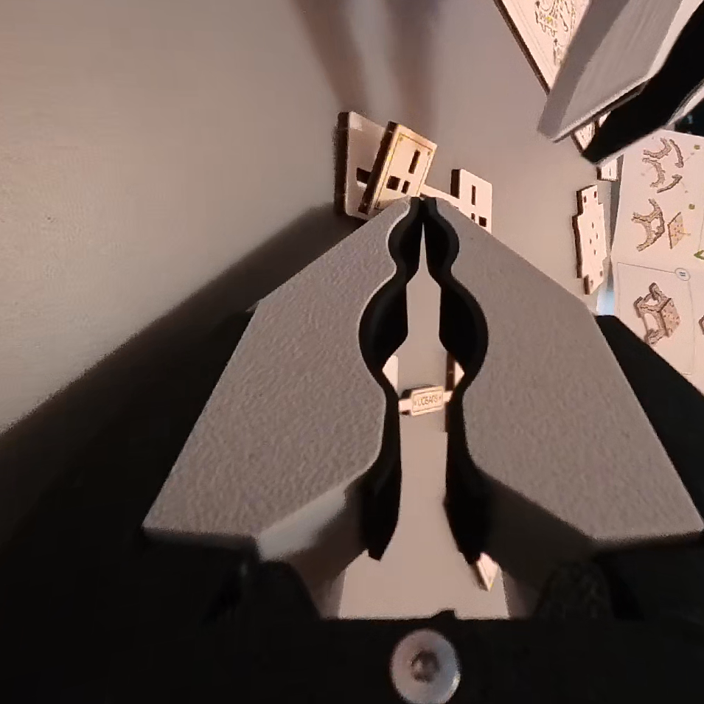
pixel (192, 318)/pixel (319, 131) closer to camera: pixel (192, 318)
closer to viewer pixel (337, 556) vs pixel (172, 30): pixel (337, 556)
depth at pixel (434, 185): 18 centimetres
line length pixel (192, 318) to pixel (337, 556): 5 centimetres
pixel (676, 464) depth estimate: 7 centimetres
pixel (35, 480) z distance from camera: 9 centimetres
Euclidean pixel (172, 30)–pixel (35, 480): 8 centimetres
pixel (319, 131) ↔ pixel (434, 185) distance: 6 centimetres
